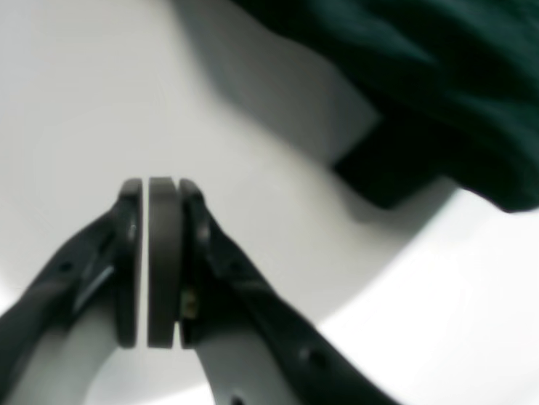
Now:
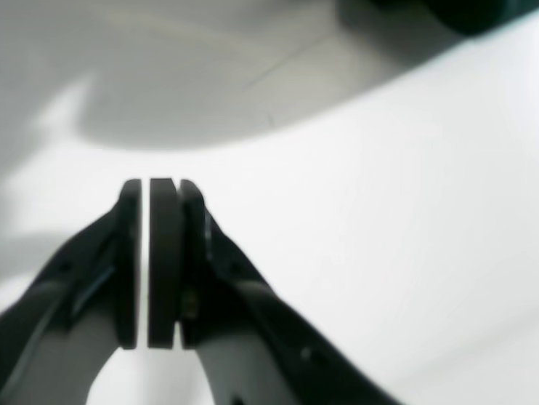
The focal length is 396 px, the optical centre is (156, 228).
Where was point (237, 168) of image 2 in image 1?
hidden
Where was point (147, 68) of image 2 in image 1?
hidden
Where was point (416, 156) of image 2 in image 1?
[411, 250]
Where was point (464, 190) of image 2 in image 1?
[466, 270]
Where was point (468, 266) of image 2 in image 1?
[481, 342]
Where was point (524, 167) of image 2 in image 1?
[526, 236]
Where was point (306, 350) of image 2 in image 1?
on the gripper
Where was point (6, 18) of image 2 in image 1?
[3, 200]
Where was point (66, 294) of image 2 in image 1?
on the gripper
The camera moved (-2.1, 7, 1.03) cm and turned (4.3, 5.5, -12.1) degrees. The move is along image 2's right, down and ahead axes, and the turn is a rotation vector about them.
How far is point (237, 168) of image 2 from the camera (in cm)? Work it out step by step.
Same point in image 1: hidden, so can't triangulate
Depth ≈ 15.7 cm
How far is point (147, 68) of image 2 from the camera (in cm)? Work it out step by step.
Same point in image 1: hidden, so can't triangulate
Depth ≈ 15.9 cm
